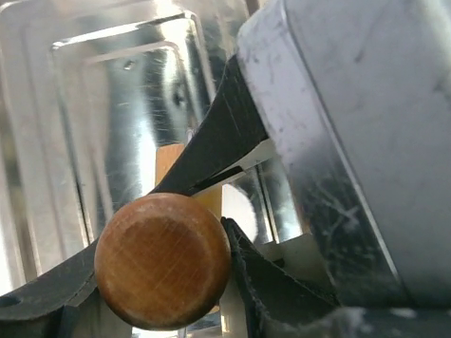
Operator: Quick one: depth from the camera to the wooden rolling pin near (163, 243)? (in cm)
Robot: 9
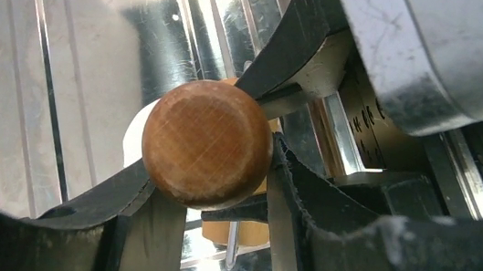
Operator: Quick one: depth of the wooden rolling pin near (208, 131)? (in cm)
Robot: 9
